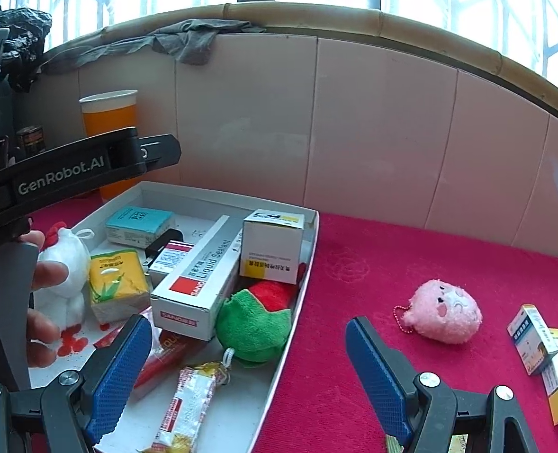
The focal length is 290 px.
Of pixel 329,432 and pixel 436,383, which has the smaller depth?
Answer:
pixel 436,383
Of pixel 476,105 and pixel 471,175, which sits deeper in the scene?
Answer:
pixel 471,175
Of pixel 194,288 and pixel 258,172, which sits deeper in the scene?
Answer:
pixel 258,172
